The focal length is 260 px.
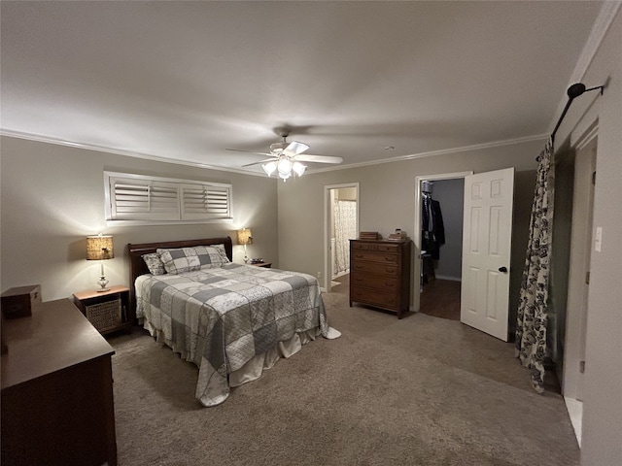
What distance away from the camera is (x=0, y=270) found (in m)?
2.74

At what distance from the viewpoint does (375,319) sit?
371 centimetres

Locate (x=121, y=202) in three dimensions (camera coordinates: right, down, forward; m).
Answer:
(-2.61, -0.42, 3.57)

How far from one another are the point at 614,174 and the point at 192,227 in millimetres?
4647

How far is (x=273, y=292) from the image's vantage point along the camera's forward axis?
2.68 metres

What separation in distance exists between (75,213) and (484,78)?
14.5ft

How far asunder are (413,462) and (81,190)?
4317 mm

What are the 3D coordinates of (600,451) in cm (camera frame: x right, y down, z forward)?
(127, 96, 113)

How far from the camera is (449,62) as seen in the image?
1.61 meters

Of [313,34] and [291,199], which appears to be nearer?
[313,34]

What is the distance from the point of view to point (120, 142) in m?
3.21

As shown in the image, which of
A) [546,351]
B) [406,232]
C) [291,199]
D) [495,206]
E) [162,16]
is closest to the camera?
[162,16]

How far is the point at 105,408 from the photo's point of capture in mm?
1372

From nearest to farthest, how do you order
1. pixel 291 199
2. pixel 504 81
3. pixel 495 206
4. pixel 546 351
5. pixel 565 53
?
pixel 565 53, pixel 504 81, pixel 546 351, pixel 495 206, pixel 291 199

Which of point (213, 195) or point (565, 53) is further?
point (213, 195)

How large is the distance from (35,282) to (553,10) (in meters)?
4.89

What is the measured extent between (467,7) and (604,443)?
201 centimetres

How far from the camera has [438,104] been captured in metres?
2.20

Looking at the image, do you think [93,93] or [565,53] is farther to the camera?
[93,93]

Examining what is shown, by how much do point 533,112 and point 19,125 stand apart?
5.02 metres

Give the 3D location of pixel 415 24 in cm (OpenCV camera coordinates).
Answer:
(52, -105, 130)

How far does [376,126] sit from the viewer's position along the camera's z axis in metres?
2.70

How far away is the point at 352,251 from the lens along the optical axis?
4211 mm
